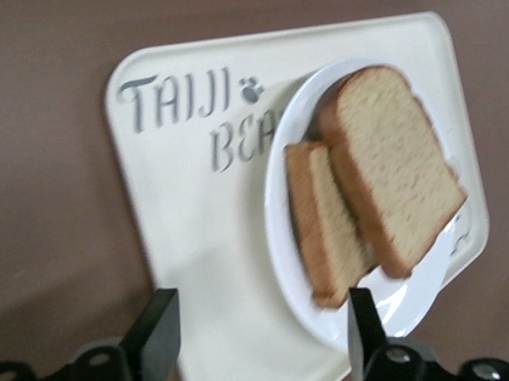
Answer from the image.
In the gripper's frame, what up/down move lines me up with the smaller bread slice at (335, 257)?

Down by 1.5 inches.

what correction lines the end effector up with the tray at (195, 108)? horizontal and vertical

Left by 2.1 inches, up by 2.5 inches.

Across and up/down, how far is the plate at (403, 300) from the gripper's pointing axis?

Right by 4.2 inches, down by 4.1 inches.

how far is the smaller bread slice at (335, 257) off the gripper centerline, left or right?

Right by 1.5 inches.

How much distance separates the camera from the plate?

16.0 inches.

